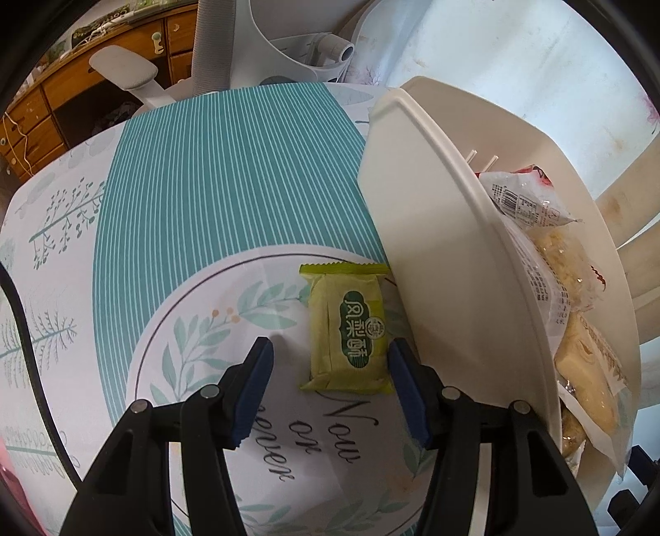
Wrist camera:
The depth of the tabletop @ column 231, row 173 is 16.1 centimetres.
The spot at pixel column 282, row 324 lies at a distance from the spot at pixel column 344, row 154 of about 14.3 centimetres.
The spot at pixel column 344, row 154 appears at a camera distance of 18.9 centimetres.
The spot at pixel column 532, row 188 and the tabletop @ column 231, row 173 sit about 24.1 centimetres from each other.
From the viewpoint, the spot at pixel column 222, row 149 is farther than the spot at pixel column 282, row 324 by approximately 3.7 centimetres.
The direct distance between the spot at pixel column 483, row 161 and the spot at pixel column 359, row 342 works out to 21.3 centimetres.
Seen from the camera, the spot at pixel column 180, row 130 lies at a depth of 16.9 centimetres.
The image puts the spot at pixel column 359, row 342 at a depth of 11.7 centimetres.
